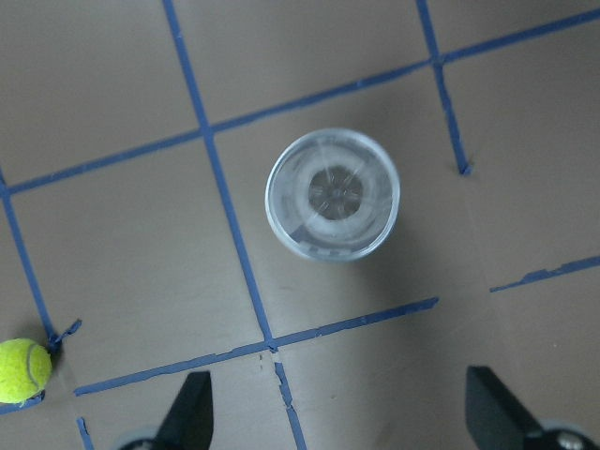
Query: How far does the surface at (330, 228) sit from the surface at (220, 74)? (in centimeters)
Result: That's roughly 20 centimeters.
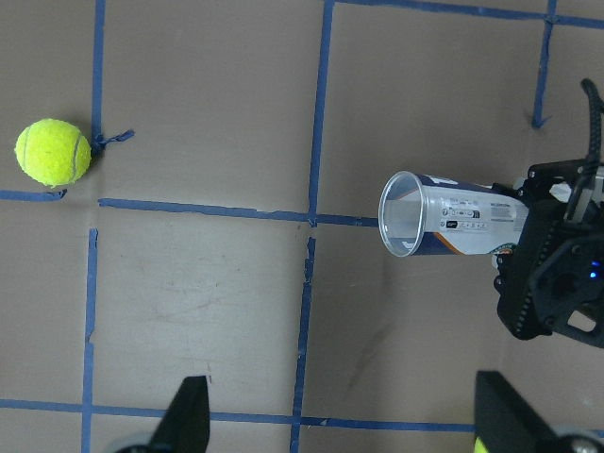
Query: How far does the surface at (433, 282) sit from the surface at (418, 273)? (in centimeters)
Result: That's roughly 2 centimeters.
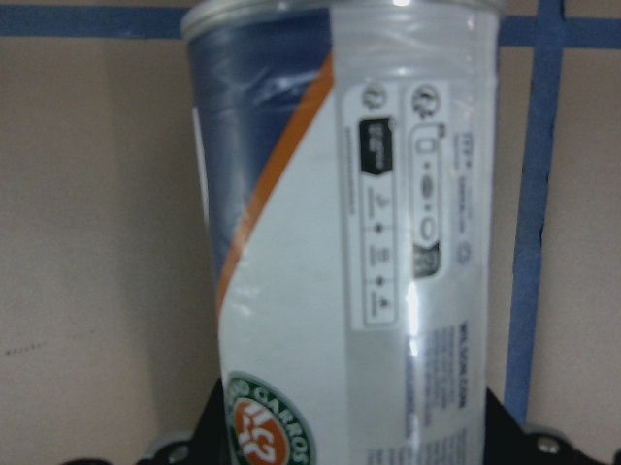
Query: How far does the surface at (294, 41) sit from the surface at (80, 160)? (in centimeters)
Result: That's roughly 11 centimeters.
